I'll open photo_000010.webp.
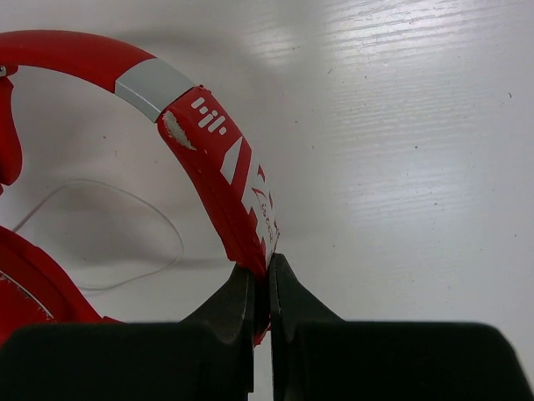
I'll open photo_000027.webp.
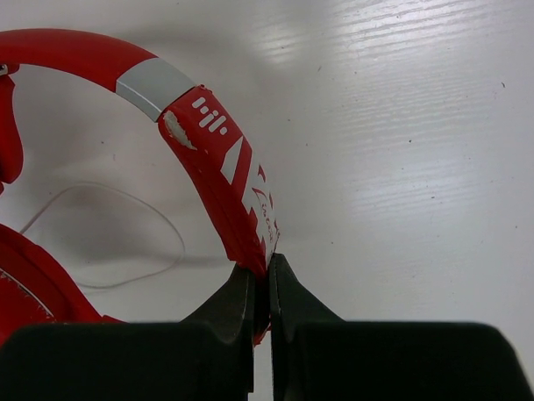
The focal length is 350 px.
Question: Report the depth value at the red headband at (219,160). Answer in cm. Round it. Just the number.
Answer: 10

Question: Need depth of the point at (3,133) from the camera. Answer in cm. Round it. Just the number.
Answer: 14

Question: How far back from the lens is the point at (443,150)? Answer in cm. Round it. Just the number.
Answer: 21

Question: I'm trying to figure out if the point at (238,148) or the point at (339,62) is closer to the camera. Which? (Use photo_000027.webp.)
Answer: point at (238,148)

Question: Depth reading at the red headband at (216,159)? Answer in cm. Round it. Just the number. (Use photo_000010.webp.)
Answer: 10

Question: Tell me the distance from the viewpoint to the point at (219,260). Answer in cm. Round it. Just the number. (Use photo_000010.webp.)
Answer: 27

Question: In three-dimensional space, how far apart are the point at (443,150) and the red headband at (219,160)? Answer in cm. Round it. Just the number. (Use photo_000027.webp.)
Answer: 17

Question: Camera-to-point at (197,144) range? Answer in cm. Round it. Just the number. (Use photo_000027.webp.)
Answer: 10

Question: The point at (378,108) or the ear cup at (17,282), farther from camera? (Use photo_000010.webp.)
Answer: point at (378,108)

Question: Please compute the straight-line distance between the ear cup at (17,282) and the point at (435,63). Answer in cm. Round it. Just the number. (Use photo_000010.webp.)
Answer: 24

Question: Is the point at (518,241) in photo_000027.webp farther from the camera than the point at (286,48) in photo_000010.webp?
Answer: yes

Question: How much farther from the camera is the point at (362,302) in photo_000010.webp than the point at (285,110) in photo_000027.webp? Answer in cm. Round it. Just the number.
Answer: 6

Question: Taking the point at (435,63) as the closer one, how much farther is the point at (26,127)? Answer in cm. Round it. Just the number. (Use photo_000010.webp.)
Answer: 4

